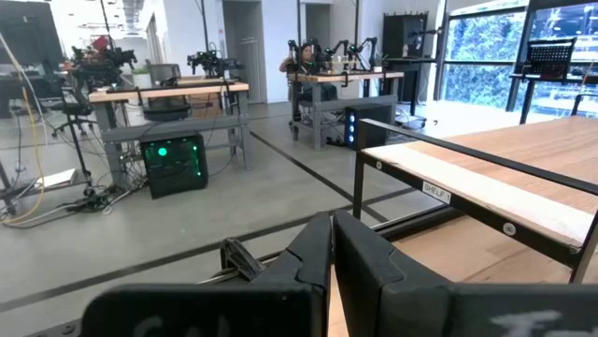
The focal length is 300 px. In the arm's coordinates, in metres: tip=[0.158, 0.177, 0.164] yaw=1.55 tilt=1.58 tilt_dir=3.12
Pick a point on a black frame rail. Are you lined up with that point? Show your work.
Black frame rail: pixel (572, 256)
Spot straight below the gripper: (327, 303)
Offset right in the image ≈ 0.133 m
Offset up in the image ≈ 0.038 m
Image right, in the arm's axes = (cos(yaw), sin(yaw)) = (cos(1.55), sin(1.55)) = (0.021, 1.000)
Image up, in the arm's axes = (-sin(yaw), cos(yaw)) = (-1.000, 0.021)
Move = offset right * image right + offset up * image up = 0.133 * (0.021, 1.000) + 0.038 * (-1.000, 0.021) = (-0.035, 0.134) m
New position = tip + move = (0.158, 0.177) + (-0.035, 0.134) = (0.123, 0.311) m
Length of the move = sqrt((-0.035)^2 + 0.134^2) = 0.138 m
Lined up (within 0.02 m)? 0.138 >= 0.02, so no
